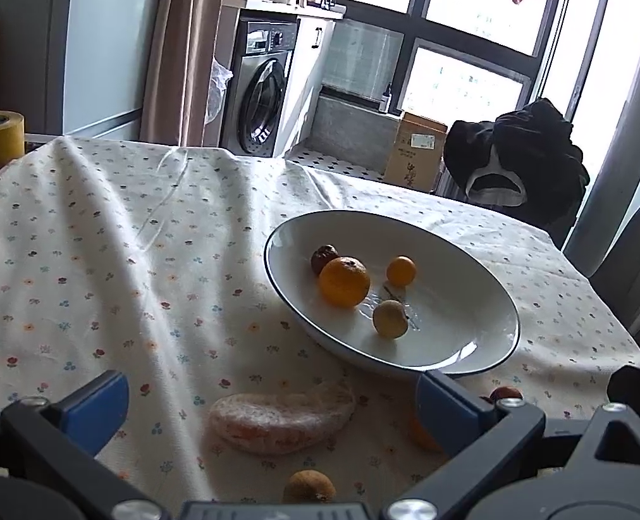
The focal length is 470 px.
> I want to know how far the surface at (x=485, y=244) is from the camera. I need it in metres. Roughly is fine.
0.55 metres
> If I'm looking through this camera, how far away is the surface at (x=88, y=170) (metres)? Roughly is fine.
0.44 metres
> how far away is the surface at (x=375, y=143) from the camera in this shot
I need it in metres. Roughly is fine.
2.81 metres
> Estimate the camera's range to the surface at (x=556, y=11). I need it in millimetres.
2198 millimetres
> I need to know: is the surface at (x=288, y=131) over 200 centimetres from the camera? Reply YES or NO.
YES
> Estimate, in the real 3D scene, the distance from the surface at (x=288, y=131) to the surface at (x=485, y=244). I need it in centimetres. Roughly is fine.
211 centimetres
